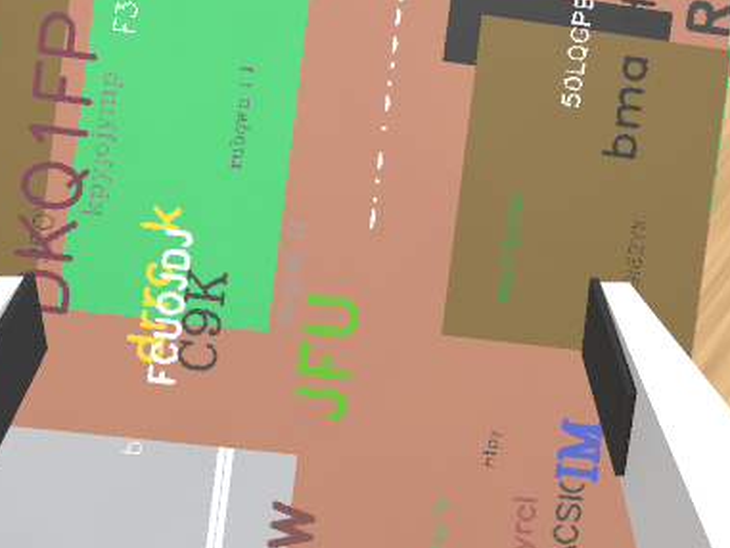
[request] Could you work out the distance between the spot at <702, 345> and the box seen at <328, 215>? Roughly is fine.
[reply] 12 centimetres.
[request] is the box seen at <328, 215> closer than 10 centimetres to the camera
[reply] No.
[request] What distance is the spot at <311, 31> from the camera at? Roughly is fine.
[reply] 25 centimetres.
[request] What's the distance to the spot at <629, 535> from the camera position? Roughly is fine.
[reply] 27 centimetres.
